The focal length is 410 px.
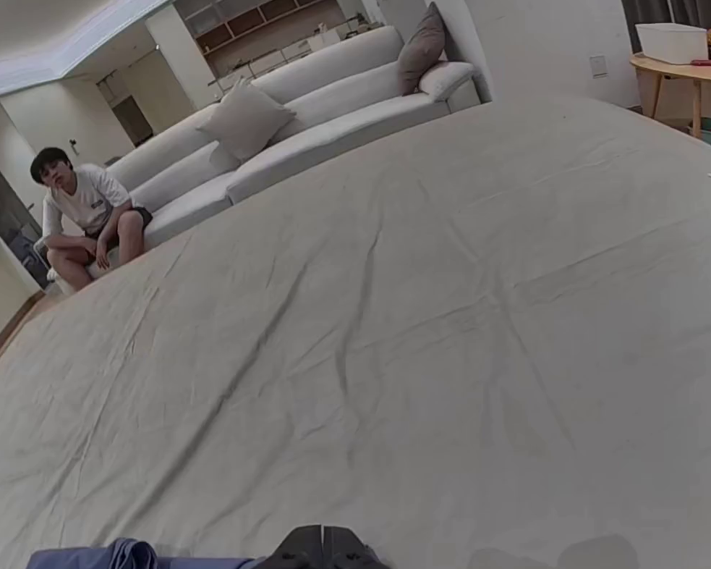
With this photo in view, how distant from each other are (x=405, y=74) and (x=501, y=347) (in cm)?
199.2

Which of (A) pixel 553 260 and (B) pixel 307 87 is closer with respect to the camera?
(A) pixel 553 260

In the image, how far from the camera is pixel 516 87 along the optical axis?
5.549 ft

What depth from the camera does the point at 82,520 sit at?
1.163ft

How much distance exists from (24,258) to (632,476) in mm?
5934

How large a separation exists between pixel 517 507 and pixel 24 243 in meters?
6.283

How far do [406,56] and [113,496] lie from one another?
2.164 m

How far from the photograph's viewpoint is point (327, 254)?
0.630 metres

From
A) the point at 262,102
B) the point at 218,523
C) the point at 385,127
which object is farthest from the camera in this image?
the point at 262,102

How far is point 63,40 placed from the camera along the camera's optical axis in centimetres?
403.4

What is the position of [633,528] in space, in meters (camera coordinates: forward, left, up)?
(0.199, -0.189, -0.148)

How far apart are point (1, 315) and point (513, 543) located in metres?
5.050

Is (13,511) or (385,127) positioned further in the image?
(385,127)

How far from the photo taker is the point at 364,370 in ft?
1.321

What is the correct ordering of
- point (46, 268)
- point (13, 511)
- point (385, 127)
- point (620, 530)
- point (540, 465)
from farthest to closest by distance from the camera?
point (46, 268) > point (385, 127) > point (13, 511) > point (540, 465) > point (620, 530)

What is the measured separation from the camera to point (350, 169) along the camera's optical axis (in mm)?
958

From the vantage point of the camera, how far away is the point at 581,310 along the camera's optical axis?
36.2cm

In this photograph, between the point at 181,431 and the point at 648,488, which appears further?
the point at 181,431

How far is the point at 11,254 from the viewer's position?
3615 mm

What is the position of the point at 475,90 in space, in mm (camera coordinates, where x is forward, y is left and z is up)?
(1791, -570, 927)

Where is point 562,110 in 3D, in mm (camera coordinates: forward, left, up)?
(818, -464, 404)

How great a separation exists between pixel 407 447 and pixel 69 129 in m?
6.536

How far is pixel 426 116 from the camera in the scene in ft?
6.081
